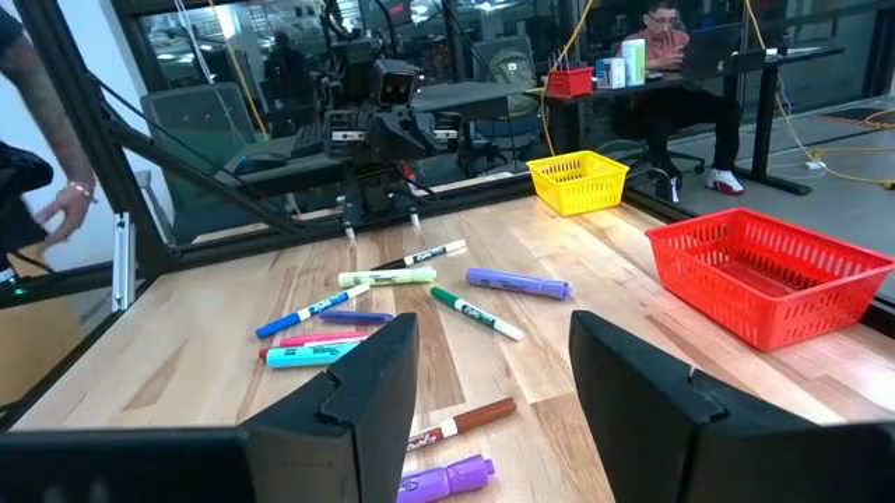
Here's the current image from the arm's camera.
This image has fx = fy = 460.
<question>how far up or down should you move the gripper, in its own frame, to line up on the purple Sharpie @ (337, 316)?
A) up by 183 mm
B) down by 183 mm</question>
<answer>B)</answer>
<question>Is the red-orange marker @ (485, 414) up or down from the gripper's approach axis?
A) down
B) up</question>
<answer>A)</answer>
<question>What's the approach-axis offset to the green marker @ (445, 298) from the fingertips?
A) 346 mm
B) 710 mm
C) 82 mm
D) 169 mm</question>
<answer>A)</answer>
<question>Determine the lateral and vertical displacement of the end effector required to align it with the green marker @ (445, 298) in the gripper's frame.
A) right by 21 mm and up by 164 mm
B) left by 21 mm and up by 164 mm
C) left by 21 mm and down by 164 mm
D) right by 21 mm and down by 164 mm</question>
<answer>C)</answer>
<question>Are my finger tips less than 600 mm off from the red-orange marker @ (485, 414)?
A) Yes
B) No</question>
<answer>A)</answer>
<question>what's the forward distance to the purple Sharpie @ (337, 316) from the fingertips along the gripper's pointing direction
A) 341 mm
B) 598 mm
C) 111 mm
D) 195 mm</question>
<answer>A)</answer>
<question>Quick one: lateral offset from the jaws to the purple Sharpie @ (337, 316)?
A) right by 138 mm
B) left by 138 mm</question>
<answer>B)</answer>
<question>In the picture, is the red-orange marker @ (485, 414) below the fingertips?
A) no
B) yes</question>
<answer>B)</answer>
